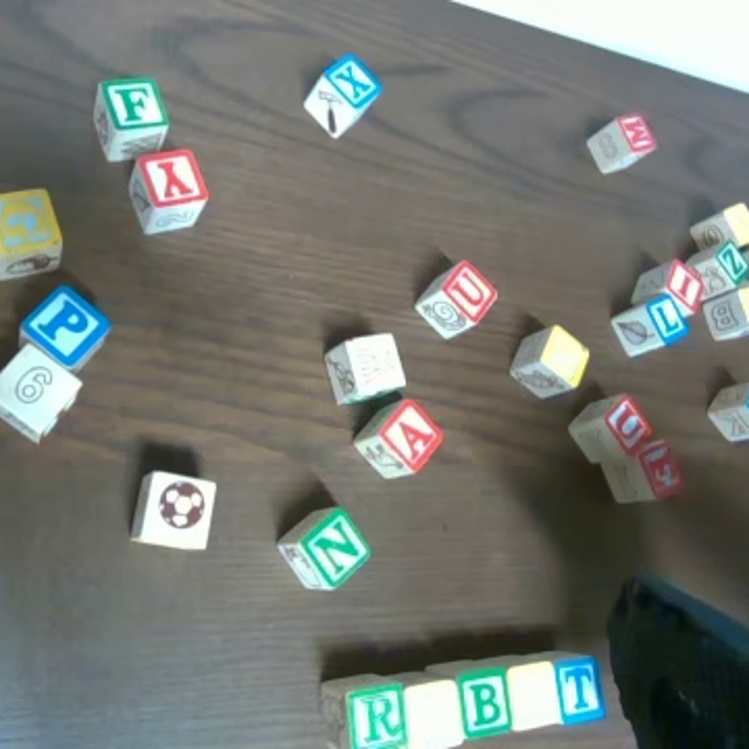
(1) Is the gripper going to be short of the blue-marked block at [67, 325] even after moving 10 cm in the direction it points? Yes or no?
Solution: yes
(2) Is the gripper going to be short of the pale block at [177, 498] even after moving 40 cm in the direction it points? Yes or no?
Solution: no
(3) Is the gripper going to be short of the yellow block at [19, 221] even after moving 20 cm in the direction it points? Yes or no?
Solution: yes
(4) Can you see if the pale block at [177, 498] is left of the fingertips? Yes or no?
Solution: yes
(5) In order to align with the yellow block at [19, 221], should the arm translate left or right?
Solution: left
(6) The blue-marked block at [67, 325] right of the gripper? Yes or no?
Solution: no
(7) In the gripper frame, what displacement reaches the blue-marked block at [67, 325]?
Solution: left by 9.5 cm, down by 4.3 cm, forward by 21.5 cm
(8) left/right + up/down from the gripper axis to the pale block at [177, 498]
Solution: left by 4.5 cm, down by 11.2 cm
